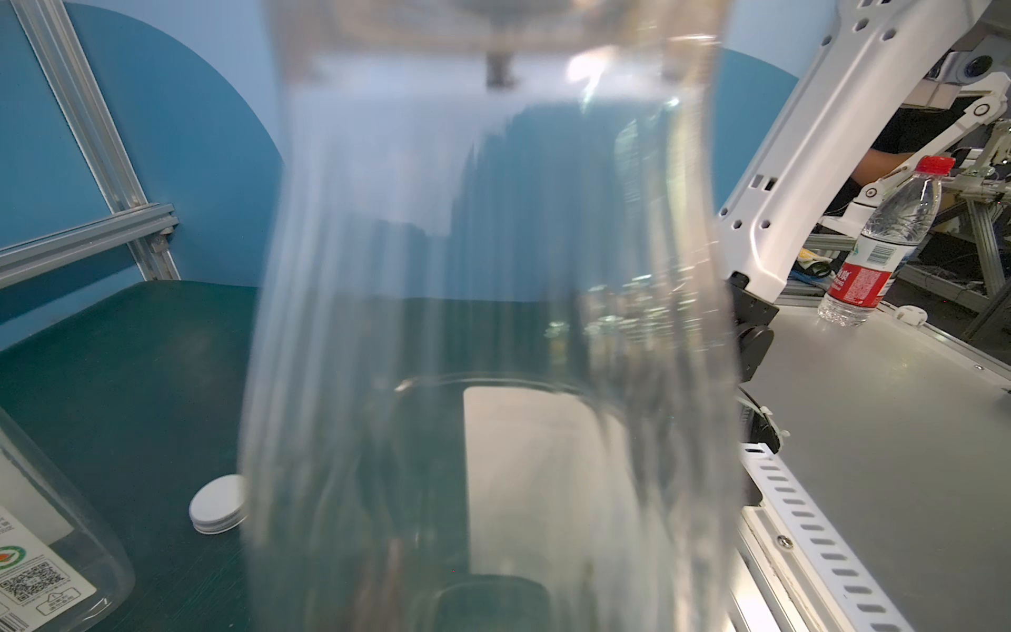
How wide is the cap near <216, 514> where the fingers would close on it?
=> 1.4 inches
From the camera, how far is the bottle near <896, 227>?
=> 18.1 inches
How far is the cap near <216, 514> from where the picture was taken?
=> 9.6 inches
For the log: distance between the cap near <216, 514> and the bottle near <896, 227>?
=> 30.9 inches
